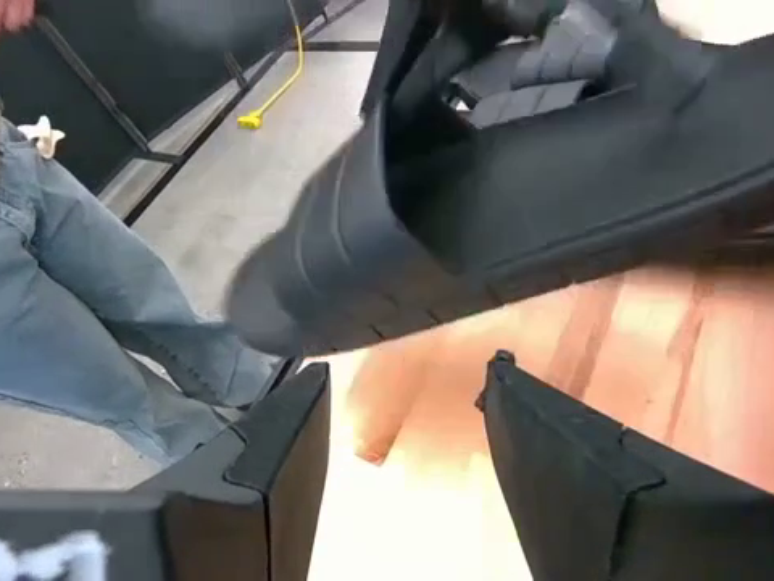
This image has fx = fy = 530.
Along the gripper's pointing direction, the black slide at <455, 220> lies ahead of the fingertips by 4.9 inches.
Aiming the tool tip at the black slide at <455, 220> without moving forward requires 1.3 inches right and 0.2 inches up.
